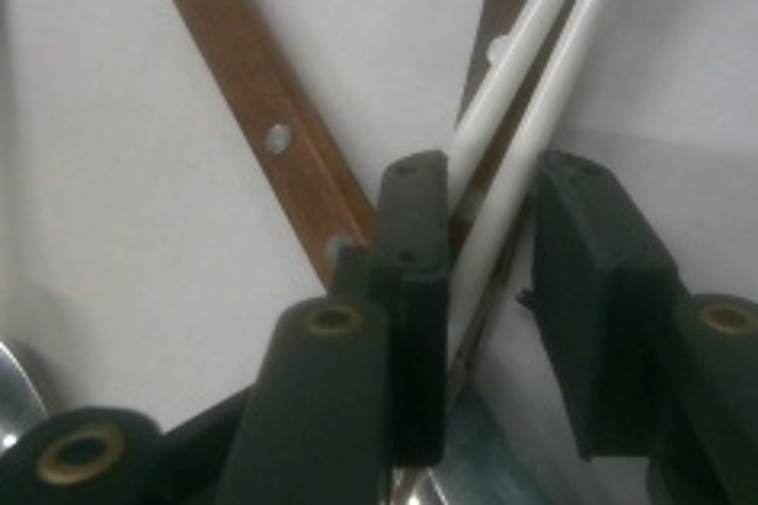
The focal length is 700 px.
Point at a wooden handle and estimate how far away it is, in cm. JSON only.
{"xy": [295, 148], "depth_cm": 13.2}
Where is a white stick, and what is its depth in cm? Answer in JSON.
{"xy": [487, 234], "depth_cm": 9.2}
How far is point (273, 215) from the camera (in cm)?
14.3
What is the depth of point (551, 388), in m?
0.10
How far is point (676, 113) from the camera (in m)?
0.11
